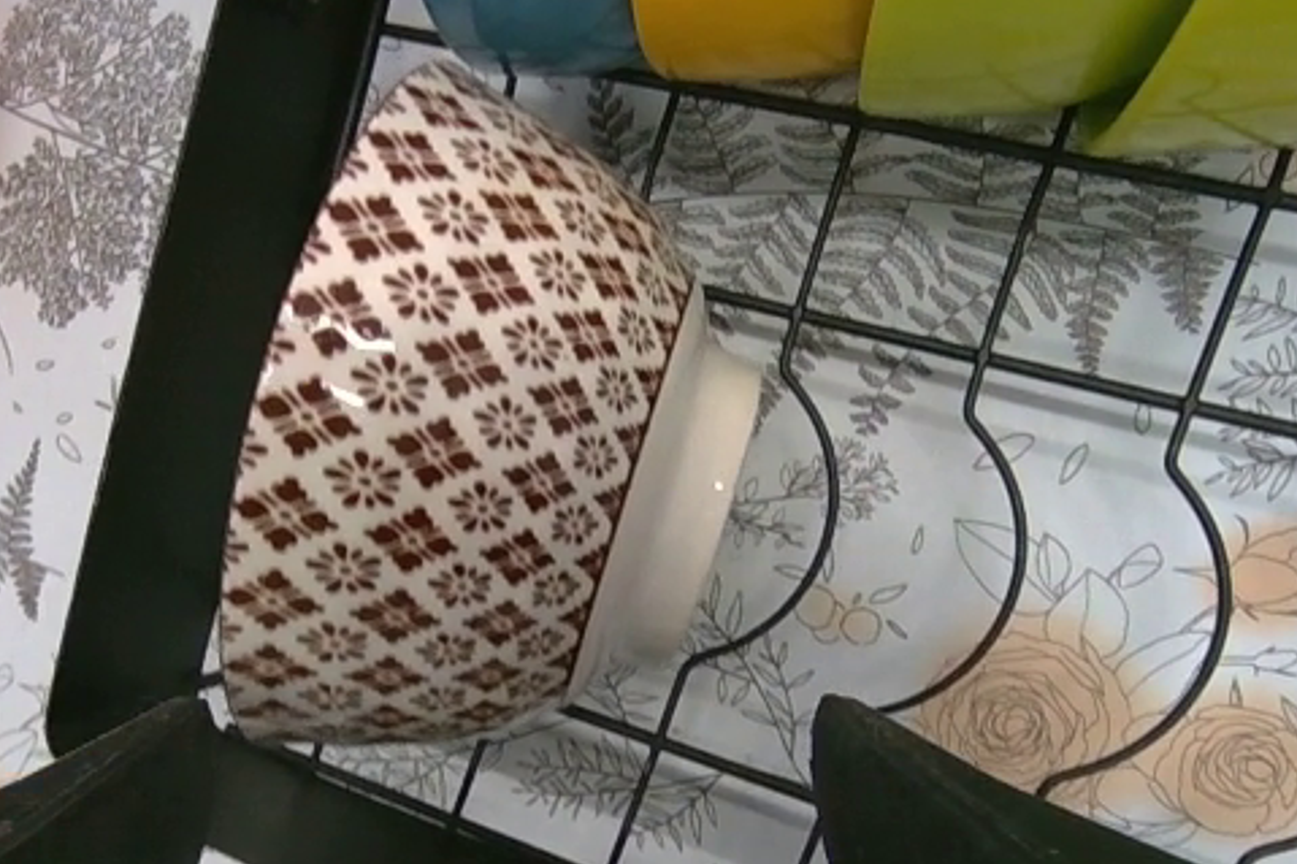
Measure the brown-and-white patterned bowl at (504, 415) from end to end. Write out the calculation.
True size ≈ 9.0 cm
Endpoints: (407, 741), (579, 151)
Apparent size = sqrt((579 - 407)^2 + (741 - 151)^2) = 615 px
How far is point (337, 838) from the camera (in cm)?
21.1
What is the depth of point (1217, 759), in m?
0.210
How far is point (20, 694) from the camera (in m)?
0.296
